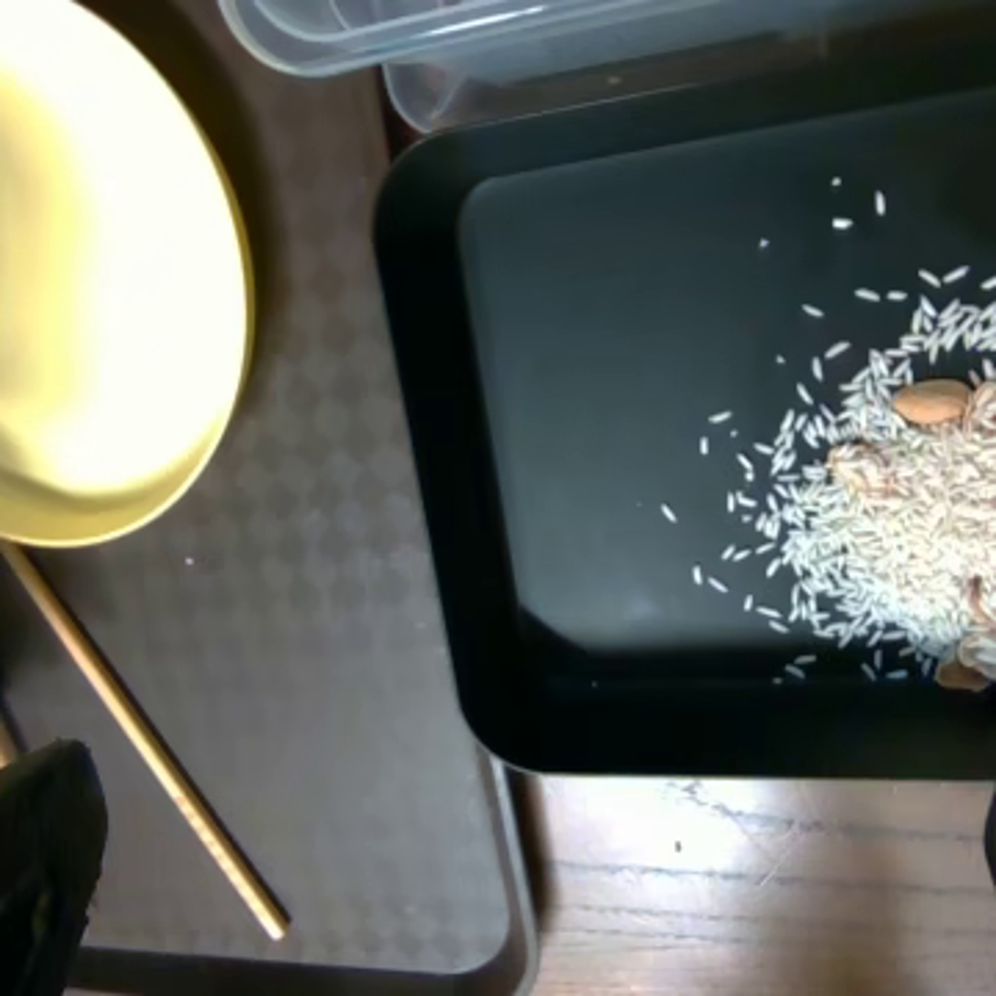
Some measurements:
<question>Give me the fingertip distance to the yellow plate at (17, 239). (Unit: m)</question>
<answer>Something like 0.309 metres.</answer>
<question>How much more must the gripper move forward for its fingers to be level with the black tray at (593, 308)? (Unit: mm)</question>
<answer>I'd say 197 millimetres.</answer>
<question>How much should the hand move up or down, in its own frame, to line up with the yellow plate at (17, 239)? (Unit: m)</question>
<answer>It's 0.023 metres up in the gripper's frame.</answer>
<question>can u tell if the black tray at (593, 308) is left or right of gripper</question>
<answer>Looks like right.</answer>
